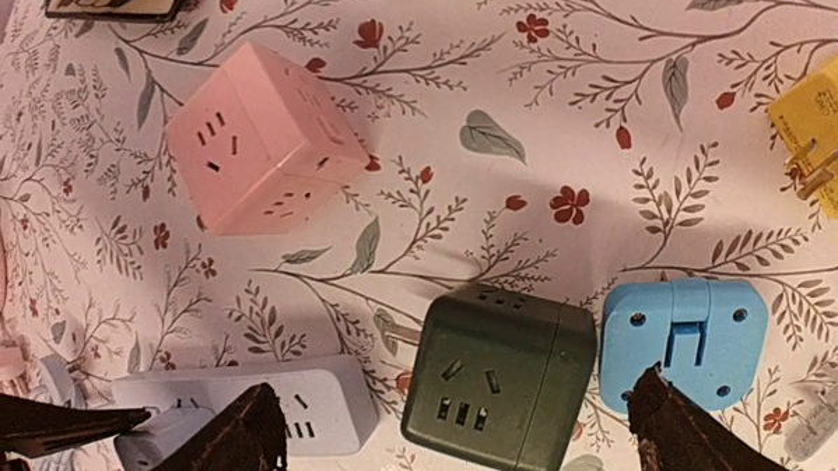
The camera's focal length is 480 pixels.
Question: If a flashlight at the blue adapter @ (687, 341) were aimed straight at the dark green socket cube @ (497, 382), which way across the photo would its beam point, right or left?
Answer: left

Question: Which way should I push the pink cube @ (266, 139) to get it farther from the blue adapter @ (687, 341): left or right, from the camera's view?
Answer: left

Question: Reading the image from its top edge downward, does the dark green socket cube @ (497, 382) come after the pink cube @ (266, 139)?
Answer: yes

